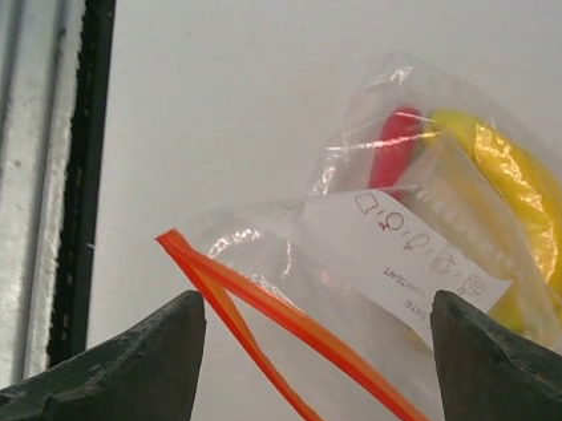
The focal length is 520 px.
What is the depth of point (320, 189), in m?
0.373
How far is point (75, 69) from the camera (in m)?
0.366
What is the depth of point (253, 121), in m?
0.378
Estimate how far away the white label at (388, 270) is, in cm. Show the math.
True size: about 4.8 cm
Edge pixels: (369, 298), (423, 222)
Size in the image = sqrt((423 - 369)^2 + (298 - 222)^2) = 93 px
Depth = focal length * true size / size in the image = 520 * 4.8 / 93 = 26.8 cm
